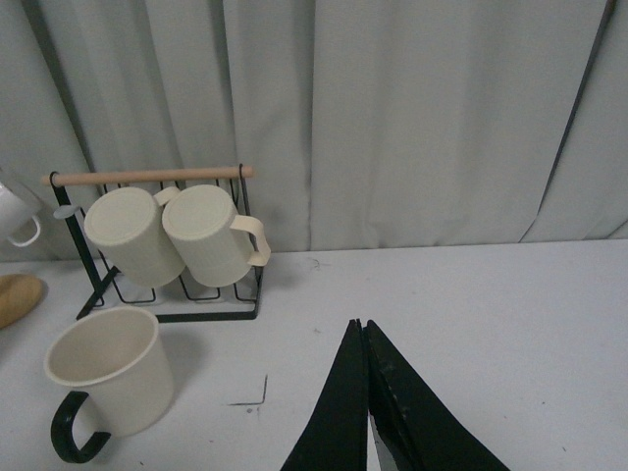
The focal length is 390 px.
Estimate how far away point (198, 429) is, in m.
0.364
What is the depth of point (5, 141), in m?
0.473
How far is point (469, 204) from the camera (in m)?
0.577
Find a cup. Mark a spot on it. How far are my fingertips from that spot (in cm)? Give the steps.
Where the fingertips would meet: at (345, 328), depth ≈ 10.0 cm
Cup: at (108, 358), depth ≈ 39.5 cm
Ahead = object depth - fingertip depth = 39.5 - 10.0 = 29.5 cm
Right of the fingertips ≈ -21.8 cm
Down from the fingertips ≈ 9.8 cm
Straight-line distance = sqrt(ahead^2 + right^2 + down^2) = sqrt(29.5^2 + (-21.8)^2 + 9.8^2) = 38.0 cm
